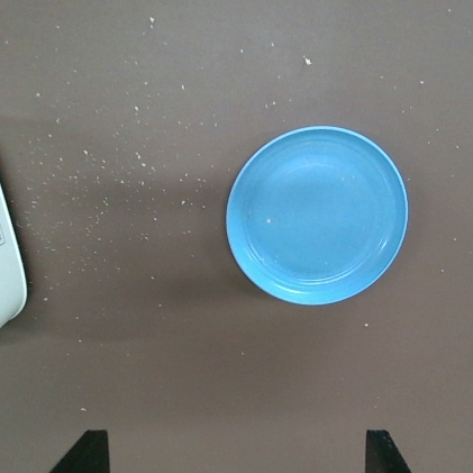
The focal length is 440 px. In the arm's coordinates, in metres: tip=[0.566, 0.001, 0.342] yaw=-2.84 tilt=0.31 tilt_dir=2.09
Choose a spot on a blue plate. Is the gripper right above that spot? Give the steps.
Blue plate: at (316, 219)
Going straight down, the gripper lands at: (235, 215)
Gap right in the picture: about 0.090 m
Gap up in the picture: about -0.011 m
Picture right, in the arm's axes = (cos(yaw), sin(yaw)) = (cos(-2.84), sin(-2.84)) = (-0.955, -0.297)
Picture up, in the arm's axes = (-sin(yaw), cos(yaw)) = (0.297, -0.955)
Move = gap right * picture right + gap up * picture up = 0.090 * (-0.955, -0.297) + (-0.011) * (0.297, -0.955) = (-0.089, -0.016) m
New position = tip + move = (0.566, 0.001) + (-0.089, -0.016) = (0.477, -0.015) m
Distance to move = sqrt((-0.089)^2 + (-0.016)^2) = 0.090 m
Lined up (within 0.02 m)? 0.090 >= 0.02, so no
